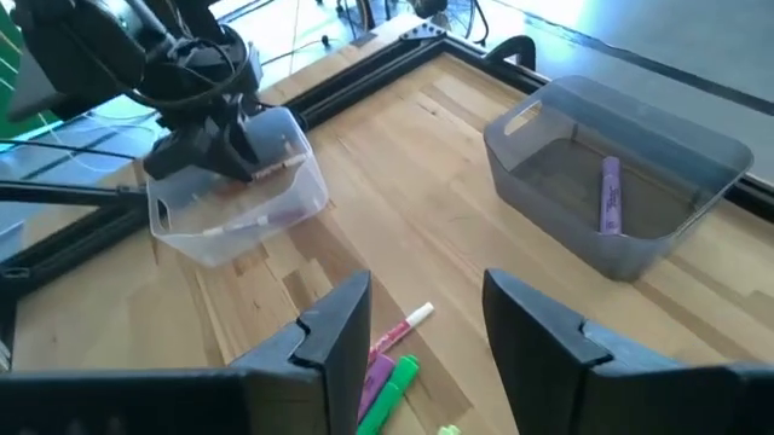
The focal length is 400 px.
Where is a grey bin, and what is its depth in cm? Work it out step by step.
Location: (676, 144)
Endpoints: (551, 236), (649, 106)
Span in pixels = sqrt((649 - 551)^2 + (236 - 106)^2) = 163 px
True span: about 16.0 cm
Depth = focal length * true span / span in pixels = 400 * 16.0 / 163 = 39.3 cm
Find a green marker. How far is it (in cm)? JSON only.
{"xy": [390, 386], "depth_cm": 33.2}
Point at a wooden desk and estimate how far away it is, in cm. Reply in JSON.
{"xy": [399, 218], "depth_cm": 46.0}
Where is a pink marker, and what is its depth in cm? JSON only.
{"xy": [399, 332], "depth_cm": 37.0}
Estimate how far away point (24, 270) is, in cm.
51.7
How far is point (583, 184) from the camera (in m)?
0.427
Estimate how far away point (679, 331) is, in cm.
32.1
